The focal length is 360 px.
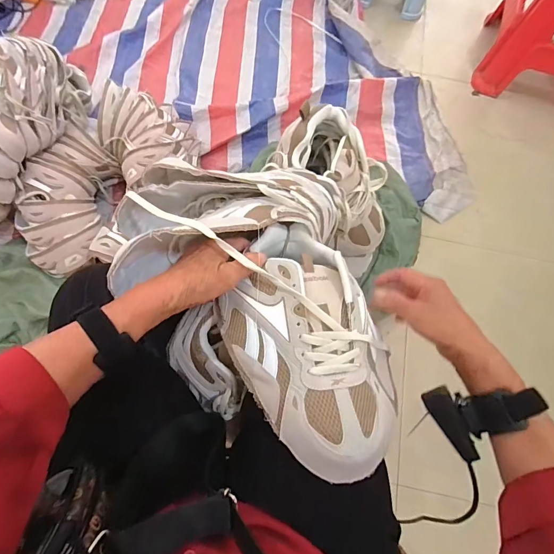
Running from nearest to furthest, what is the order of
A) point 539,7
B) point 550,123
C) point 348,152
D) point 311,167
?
point 348,152 → point 311,167 → point 539,7 → point 550,123

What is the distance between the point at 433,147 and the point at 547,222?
44.5 centimetres

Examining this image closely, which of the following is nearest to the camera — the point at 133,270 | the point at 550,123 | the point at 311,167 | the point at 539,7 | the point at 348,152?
the point at 133,270

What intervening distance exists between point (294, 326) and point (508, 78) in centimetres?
125.7

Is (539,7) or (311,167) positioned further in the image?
(539,7)

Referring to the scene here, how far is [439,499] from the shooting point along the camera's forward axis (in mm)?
724

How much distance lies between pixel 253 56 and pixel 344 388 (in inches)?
46.53

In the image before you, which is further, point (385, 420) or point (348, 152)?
point (348, 152)

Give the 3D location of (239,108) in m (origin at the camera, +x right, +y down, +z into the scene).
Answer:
(-0.111, -0.497, 1.046)

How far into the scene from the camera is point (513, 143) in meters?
1.197

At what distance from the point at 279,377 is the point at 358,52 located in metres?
1.211

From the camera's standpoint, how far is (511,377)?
341 millimetres

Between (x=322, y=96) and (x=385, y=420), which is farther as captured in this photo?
(x=322, y=96)

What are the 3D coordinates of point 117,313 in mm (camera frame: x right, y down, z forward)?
(-143, 32, 311)

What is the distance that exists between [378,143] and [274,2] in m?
0.677

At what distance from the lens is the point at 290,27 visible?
48.72 inches

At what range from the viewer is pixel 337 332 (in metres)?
0.364

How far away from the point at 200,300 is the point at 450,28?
1527 mm

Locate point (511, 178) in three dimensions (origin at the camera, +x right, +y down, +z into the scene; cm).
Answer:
(77.7, -32.6, 122.4)

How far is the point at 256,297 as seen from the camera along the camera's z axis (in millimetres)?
380

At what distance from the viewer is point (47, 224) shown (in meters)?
0.762

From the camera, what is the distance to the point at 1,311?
2.633 feet

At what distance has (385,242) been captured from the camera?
2.864 feet
